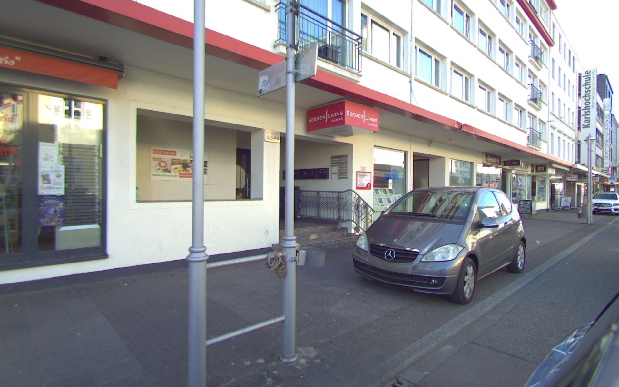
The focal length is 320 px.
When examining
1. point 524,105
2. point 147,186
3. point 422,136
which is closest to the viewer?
point 147,186

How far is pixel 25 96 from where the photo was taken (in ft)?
14.4

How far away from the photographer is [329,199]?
31.5 feet

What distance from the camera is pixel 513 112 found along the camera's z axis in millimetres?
19120

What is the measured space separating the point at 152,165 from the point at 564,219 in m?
20.0

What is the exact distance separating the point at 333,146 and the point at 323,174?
0.88 m

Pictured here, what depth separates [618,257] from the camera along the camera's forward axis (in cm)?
748

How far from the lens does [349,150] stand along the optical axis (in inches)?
359

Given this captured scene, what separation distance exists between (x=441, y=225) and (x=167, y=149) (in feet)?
20.2

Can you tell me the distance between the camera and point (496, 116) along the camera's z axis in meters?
16.8

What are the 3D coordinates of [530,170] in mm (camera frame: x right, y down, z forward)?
(14877, -1223, 21156)

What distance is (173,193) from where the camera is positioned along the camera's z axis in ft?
25.1

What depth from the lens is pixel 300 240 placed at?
797 cm

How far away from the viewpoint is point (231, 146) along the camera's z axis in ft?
28.6

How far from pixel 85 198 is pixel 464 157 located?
14.1m

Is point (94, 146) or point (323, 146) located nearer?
point (94, 146)

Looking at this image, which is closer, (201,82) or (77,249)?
(201,82)

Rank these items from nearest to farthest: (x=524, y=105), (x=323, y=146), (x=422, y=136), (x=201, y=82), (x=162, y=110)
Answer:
(x=201, y=82) → (x=162, y=110) → (x=323, y=146) → (x=422, y=136) → (x=524, y=105)

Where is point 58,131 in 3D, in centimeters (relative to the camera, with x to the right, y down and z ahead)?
(-363, -83, 471)

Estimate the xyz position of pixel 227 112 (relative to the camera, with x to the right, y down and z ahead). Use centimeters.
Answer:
(-156, -149, 638)

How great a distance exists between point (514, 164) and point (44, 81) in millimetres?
21216

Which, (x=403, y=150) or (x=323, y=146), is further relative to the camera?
(x=403, y=150)

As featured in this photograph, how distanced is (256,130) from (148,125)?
2484mm
